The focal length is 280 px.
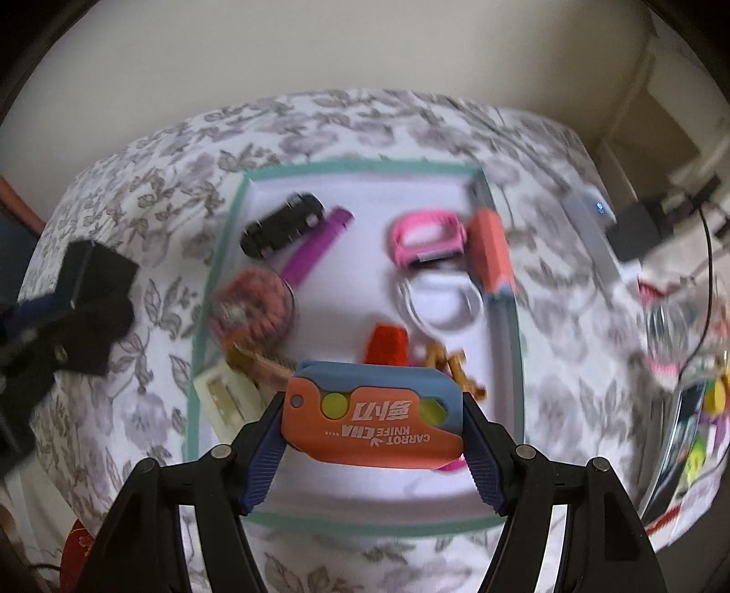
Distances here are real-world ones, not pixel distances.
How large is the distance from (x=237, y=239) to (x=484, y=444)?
0.251 meters

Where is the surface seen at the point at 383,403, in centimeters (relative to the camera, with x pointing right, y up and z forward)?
(0.5, -3.1, 10.1)

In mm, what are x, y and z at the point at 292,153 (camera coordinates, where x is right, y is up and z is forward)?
(-91, 196, 277)

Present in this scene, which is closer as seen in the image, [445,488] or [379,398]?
[379,398]

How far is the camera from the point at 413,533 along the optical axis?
5.47 inches

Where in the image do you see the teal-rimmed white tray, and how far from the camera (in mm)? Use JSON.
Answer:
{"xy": [215, 269], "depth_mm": 204}

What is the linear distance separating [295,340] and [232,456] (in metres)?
0.140

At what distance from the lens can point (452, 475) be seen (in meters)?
0.173

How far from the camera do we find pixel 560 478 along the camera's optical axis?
62mm

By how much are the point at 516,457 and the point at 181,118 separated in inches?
26.82

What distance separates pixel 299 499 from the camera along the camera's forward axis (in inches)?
6.73

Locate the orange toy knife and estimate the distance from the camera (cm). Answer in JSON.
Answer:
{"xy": [374, 418], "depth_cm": 9.9}

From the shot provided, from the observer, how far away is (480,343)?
7.92 inches

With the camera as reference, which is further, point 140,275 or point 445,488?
point 140,275

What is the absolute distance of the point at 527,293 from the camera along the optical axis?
0.215m

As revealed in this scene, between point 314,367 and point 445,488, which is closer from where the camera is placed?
point 314,367

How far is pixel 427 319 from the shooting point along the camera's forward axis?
207mm

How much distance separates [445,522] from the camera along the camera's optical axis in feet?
0.492

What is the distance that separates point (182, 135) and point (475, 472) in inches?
23.00
